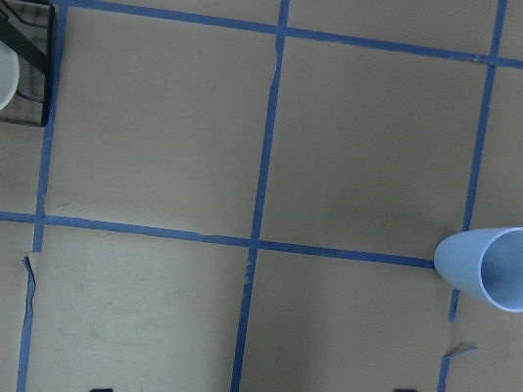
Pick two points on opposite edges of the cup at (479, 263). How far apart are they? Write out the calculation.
Actual size ≈ 6.6 cm
Edge pixels: (479, 229), (479, 298)
Apparent size = 298 − 229 = 69 px
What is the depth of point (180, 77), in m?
0.499
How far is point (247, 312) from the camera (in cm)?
51.5
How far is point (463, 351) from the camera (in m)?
0.525
